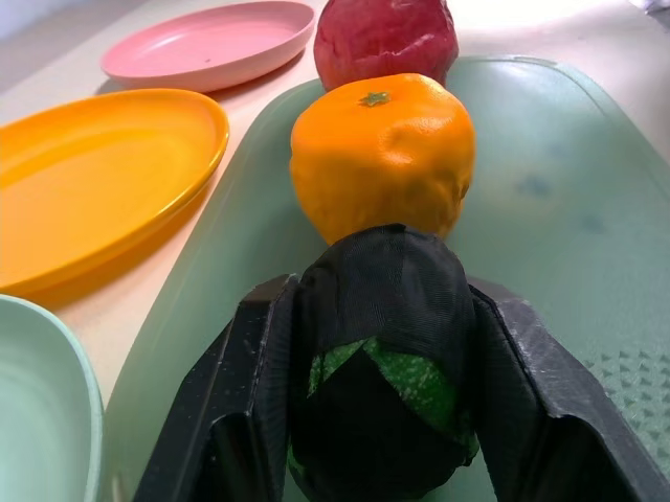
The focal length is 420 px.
Check if pixel (655,242) is closer to camera than the dark green-black fruit. Answer: no
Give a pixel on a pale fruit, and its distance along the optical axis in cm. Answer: There isn't a pale fruit in this view.
Does pixel (34,288) sit beyond the 37 centimetres mark from the camera? Answer: no
